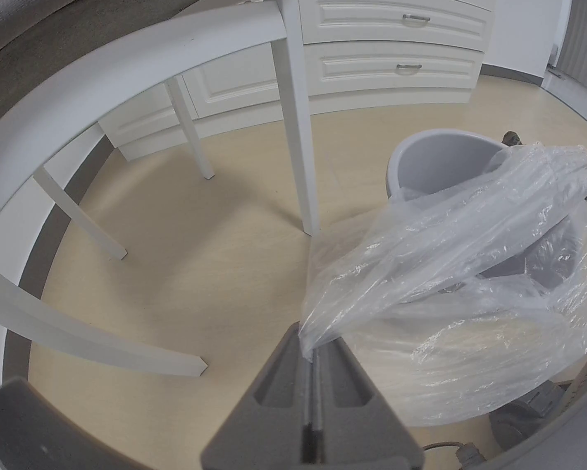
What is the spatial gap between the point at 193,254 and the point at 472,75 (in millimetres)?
1233

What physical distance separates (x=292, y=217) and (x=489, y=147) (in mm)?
386

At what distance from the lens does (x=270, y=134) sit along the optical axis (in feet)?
2.28

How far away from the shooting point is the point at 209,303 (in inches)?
15.38

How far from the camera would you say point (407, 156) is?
20.7cm

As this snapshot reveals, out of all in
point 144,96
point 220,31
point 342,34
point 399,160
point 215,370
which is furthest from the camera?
point 144,96

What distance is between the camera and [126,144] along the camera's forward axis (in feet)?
2.29

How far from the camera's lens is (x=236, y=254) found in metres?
0.44

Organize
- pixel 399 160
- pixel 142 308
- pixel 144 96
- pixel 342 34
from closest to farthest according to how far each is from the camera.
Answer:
pixel 399 160, pixel 142 308, pixel 342 34, pixel 144 96

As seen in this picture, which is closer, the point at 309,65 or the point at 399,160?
the point at 399,160

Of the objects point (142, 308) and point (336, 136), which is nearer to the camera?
point (142, 308)

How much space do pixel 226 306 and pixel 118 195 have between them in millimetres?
620

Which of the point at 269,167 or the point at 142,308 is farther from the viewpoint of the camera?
the point at 269,167

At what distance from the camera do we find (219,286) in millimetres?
407

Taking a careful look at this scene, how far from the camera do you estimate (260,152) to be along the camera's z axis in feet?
2.09

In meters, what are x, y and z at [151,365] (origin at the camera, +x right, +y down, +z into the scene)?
(-0.172, 0.159, 0.214)

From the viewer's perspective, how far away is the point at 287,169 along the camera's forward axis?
0.57 m

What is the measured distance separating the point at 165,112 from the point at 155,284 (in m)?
0.59

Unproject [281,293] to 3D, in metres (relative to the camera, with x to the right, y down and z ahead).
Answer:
(-0.023, 0.106, 0.383)

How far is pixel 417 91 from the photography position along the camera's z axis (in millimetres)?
672

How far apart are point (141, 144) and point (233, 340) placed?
0.82 metres

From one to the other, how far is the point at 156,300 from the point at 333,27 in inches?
34.45

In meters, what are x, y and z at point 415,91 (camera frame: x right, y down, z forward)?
(0.492, -0.579, 0.671)
